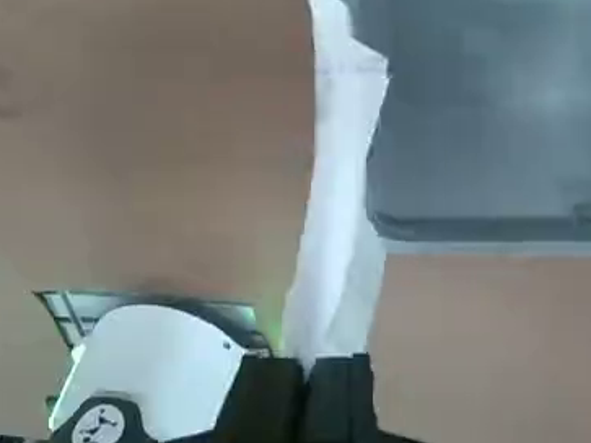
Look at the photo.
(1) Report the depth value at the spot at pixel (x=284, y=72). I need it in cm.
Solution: 38.3 centimeters
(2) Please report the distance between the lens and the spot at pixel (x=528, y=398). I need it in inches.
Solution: 21.3 inches
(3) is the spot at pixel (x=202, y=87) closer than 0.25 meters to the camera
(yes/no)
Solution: no
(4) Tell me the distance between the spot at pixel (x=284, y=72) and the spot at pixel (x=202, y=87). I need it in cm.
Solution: 5.6 centimeters
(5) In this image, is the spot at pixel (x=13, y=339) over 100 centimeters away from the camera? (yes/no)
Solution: no
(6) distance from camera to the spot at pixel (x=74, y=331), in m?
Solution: 0.613 meters
